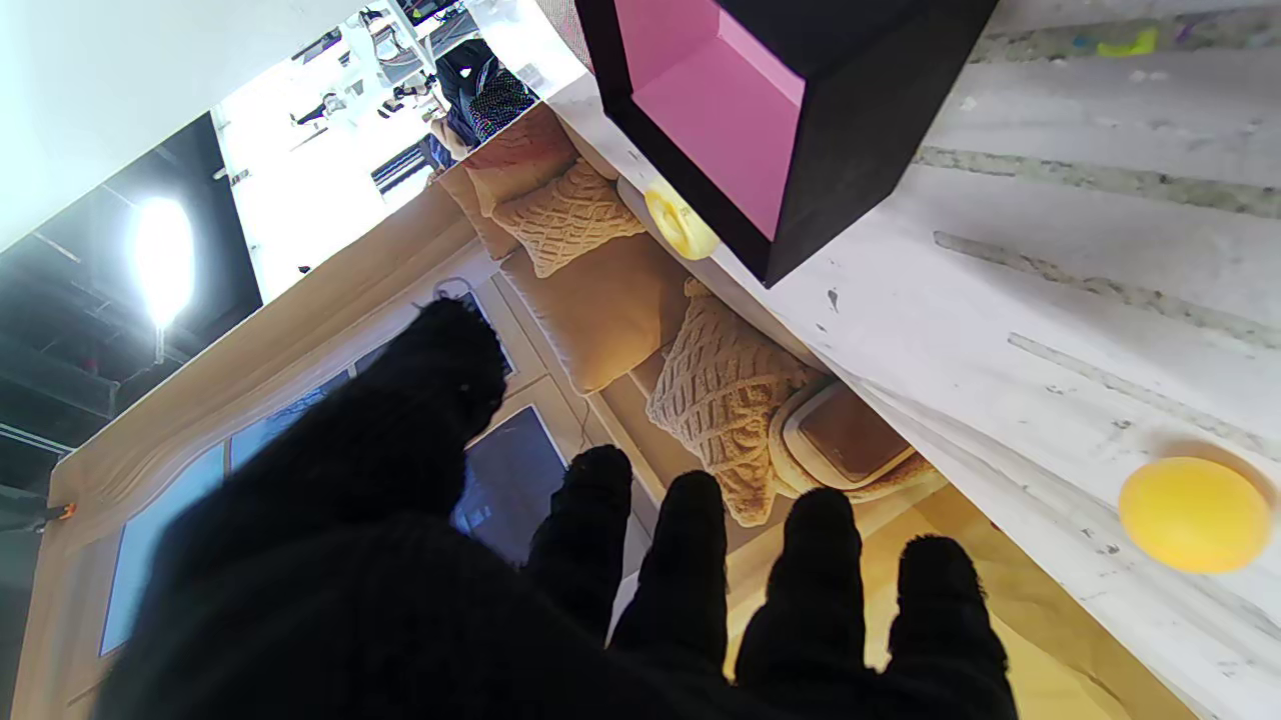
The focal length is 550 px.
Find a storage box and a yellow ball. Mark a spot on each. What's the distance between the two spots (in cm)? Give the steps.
Storage box: at (772, 98), depth: about 27.0 cm
Yellow ball: at (1194, 508), depth: about 18.5 cm
Offset in the image plane: about 22.1 cm
Depth offset = 27.0 - 18.5 = 8.5 cm
Total distance = sqrt(offset in the image plane^2 + depth offset^2) = sqrt(22.1^2 + 8.5^2) = 23.7 cm
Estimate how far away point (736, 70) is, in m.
0.279
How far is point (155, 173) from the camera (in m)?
3.811
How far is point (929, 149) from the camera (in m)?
0.214
